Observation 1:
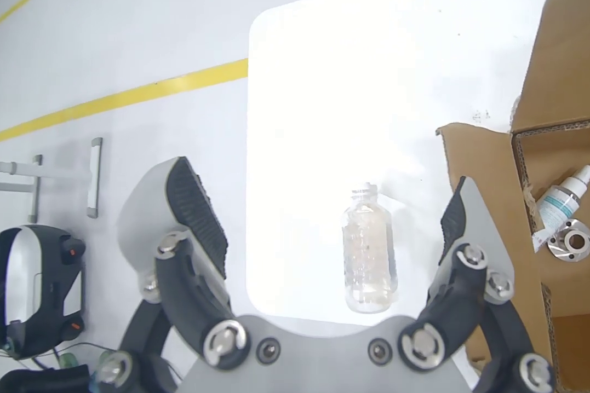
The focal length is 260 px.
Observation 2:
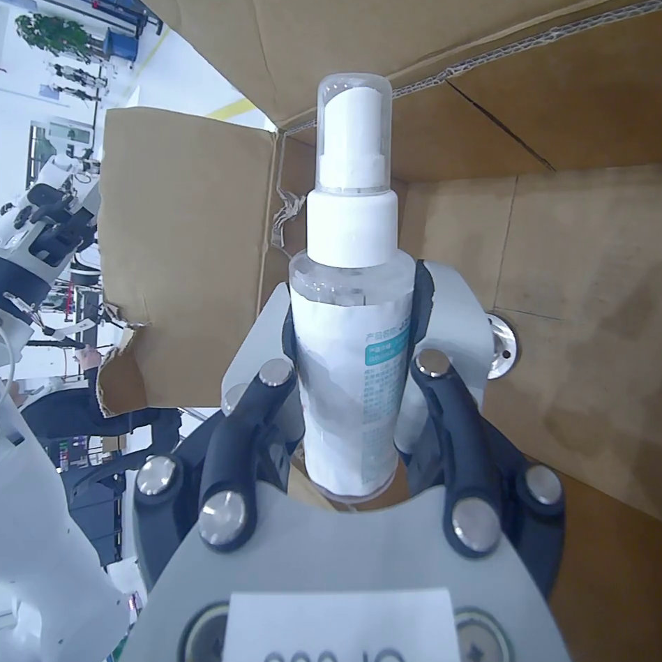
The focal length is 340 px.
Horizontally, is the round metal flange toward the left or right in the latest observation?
right
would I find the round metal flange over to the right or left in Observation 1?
right
